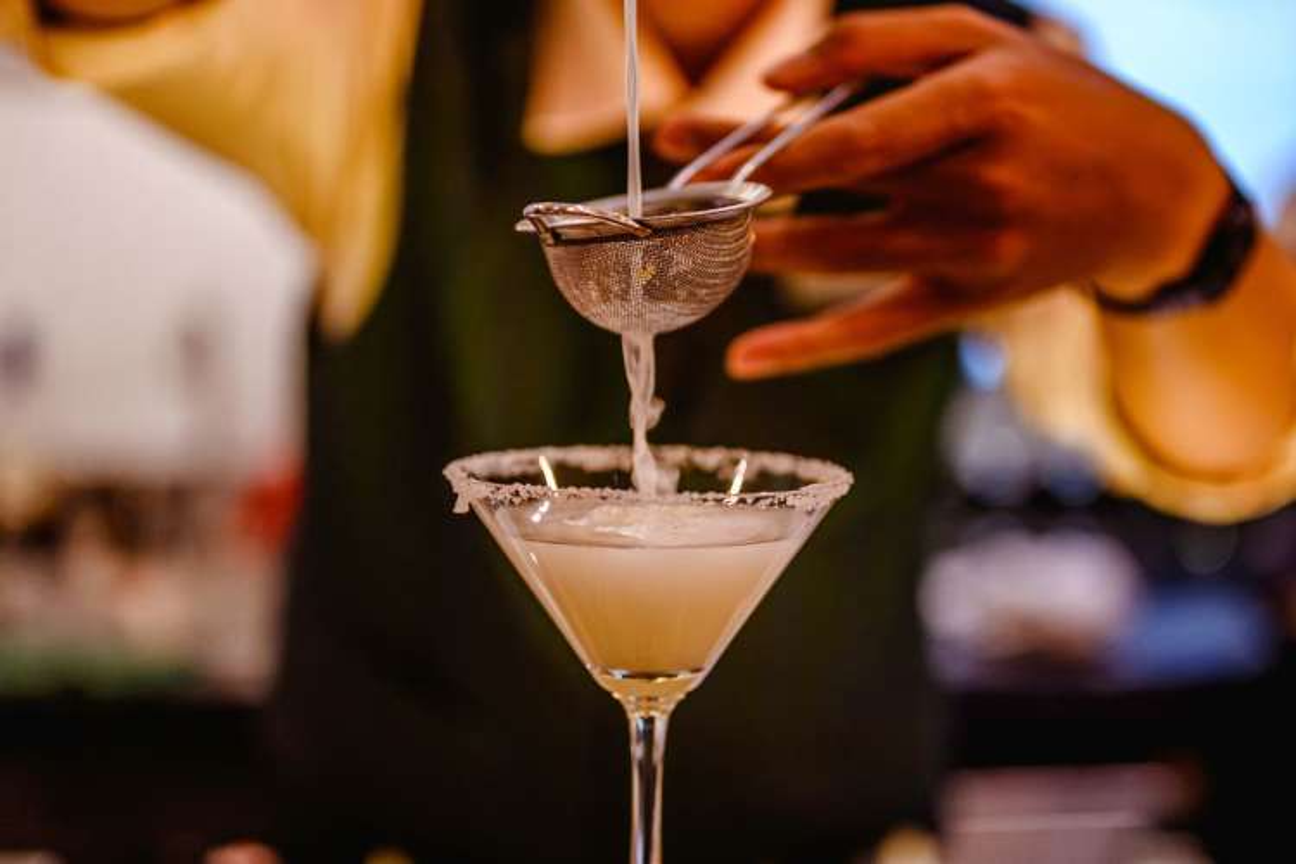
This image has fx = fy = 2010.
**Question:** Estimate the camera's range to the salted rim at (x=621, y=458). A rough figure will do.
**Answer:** 23in

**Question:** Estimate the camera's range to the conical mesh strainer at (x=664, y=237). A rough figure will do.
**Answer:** 21in

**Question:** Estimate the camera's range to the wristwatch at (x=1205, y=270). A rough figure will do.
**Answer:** 26in

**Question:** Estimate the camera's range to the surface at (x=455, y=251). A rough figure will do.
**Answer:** 32in

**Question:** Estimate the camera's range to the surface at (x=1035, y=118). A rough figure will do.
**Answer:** 22in

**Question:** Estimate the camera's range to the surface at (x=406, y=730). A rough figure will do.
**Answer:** 32in

